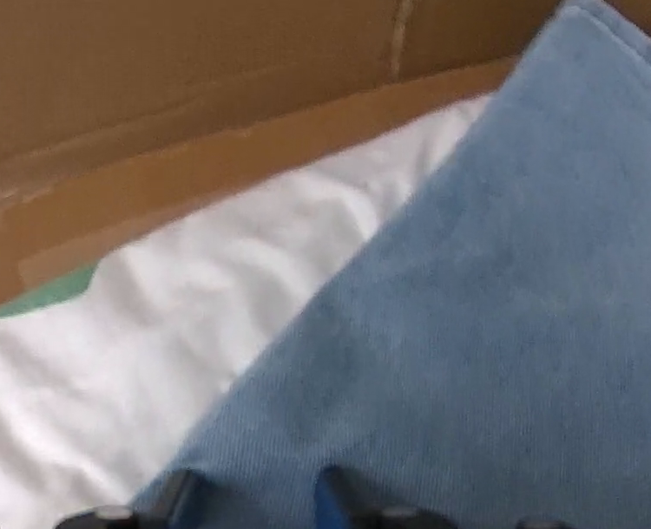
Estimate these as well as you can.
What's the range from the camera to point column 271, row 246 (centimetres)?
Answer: 18.6 cm
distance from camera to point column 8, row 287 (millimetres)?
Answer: 203 mm
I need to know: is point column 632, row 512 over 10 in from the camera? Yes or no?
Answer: No
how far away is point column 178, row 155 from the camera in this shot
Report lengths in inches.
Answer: 9.6 in
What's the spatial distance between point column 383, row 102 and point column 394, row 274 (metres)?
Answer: 0.115 m
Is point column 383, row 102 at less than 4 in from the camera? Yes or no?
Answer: No
